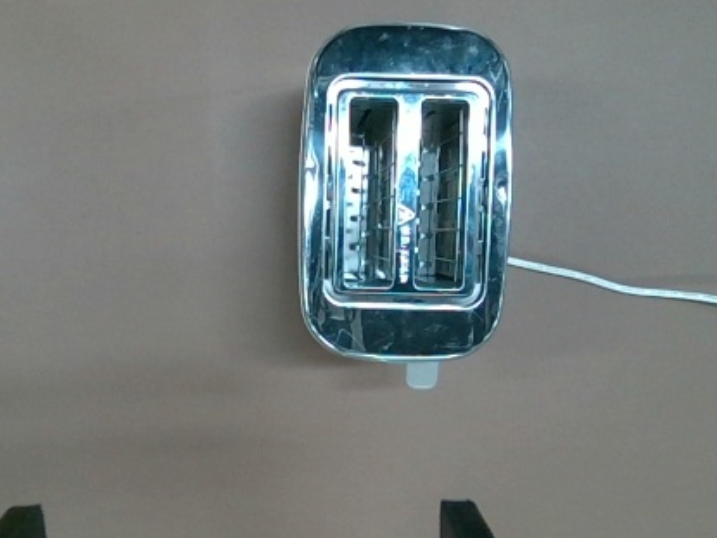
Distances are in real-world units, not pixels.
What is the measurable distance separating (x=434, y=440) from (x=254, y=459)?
187 millimetres

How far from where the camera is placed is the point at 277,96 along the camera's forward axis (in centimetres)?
66.8

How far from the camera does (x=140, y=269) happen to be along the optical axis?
0.664 metres

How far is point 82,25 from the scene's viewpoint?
64.7 cm

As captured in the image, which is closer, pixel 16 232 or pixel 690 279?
pixel 16 232

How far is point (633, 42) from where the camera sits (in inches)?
27.42

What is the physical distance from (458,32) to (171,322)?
0.388 metres

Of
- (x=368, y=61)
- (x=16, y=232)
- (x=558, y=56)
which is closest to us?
(x=368, y=61)

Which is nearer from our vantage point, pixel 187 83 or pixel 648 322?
pixel 187 83

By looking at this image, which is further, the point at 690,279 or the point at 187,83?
the point at 690,279

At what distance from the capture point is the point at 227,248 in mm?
672

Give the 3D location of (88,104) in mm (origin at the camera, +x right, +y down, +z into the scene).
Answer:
(-272, -166, 651)

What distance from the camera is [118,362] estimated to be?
2.187 ft

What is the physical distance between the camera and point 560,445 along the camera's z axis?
712 mm

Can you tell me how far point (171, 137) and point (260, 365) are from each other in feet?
0.816

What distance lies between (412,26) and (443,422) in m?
0.395

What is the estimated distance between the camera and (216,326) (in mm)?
675

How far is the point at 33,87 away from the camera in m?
0.645

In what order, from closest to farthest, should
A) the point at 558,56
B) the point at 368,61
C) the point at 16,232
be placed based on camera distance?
the point at 368,61 → the point at 16,232 → the point at 558,56

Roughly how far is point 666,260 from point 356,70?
0.405 metres

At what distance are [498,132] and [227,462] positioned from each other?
0.424 metres

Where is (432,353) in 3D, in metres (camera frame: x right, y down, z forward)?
(0.054, 0.063, 0.507)

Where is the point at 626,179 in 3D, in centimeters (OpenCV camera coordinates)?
(26.7, -9.0, 70.3)
